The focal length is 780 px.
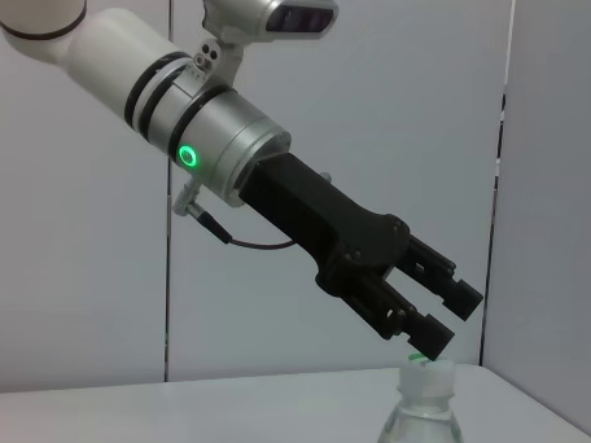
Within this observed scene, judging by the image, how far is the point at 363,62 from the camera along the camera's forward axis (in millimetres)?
908

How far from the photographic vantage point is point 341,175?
36.48 inches

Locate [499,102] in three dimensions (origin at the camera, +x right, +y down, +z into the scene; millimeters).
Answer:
(251, -146, 957)

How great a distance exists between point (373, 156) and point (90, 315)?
1.214 feet

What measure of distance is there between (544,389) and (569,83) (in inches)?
13.51

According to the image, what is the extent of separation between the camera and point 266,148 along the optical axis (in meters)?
0.476

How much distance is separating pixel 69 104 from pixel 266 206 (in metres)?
0.440

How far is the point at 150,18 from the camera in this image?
2.776ft

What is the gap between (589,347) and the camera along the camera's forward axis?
31.52 inches

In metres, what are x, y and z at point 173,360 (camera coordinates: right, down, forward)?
(-0.141, 0.161, 0.918)

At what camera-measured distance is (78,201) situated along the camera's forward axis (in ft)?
2.825

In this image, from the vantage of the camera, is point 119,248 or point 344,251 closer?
point 344,251

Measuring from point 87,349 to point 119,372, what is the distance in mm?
45

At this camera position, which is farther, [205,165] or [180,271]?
[180,271]

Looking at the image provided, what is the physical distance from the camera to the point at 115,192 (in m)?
0.868

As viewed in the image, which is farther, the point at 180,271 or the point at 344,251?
the point at 180,271

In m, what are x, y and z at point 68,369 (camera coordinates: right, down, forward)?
(-0.250, 0.164, 0.888)

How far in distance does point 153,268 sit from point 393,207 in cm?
29.2

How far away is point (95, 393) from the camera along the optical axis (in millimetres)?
869

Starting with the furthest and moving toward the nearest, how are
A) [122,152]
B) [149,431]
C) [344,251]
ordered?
1. [122,152]
2. [149,431]
3. [344,251]

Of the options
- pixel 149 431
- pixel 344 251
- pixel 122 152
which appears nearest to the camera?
pixel 344 251

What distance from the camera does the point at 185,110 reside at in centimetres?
47.8

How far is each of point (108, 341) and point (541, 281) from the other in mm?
494
